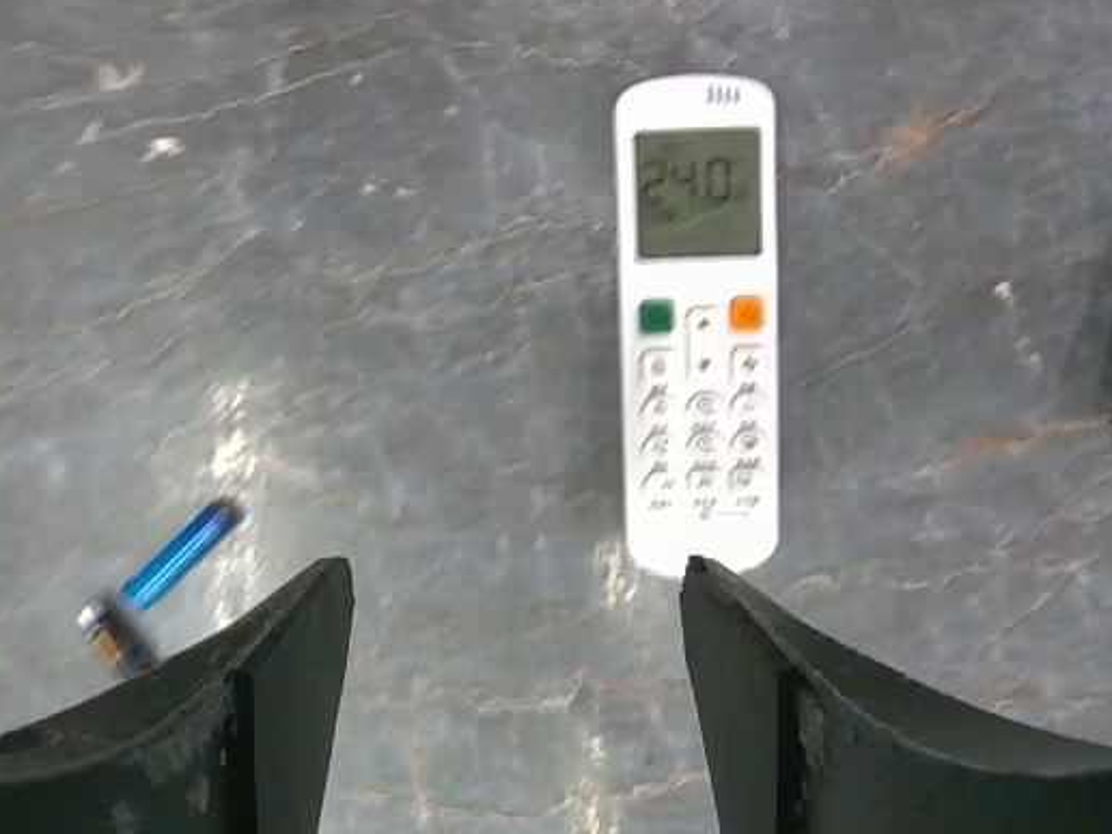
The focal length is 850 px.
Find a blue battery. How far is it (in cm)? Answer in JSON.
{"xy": [145, 589], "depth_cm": 26.7}
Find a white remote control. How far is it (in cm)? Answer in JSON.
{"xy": [695, 132], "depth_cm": 24.1}
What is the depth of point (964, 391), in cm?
26.9
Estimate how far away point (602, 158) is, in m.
0.260
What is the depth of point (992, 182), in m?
0.261
